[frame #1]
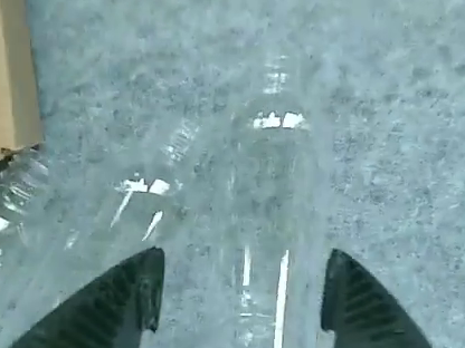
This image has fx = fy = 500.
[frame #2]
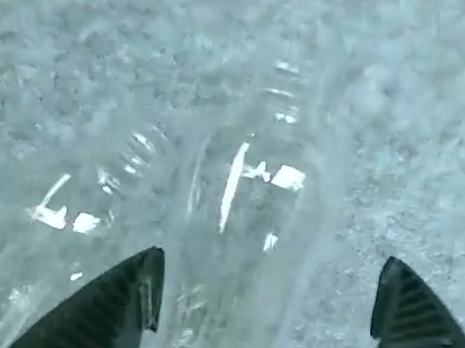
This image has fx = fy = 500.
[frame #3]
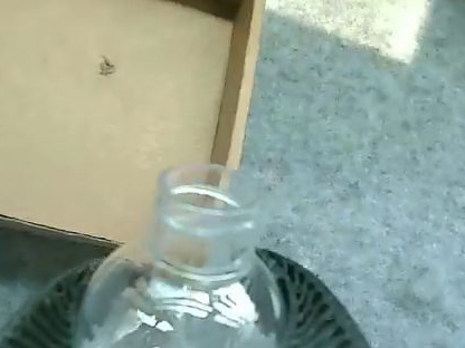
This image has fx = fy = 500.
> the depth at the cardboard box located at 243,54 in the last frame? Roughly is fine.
around 237 millimeters
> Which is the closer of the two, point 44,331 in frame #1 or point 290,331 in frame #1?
point 44,331 in frame #1
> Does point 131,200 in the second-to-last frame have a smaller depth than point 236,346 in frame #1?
yes
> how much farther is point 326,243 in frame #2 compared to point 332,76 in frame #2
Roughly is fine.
around 21 millimeters
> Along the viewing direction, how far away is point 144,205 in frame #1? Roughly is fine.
around 202 millimeters
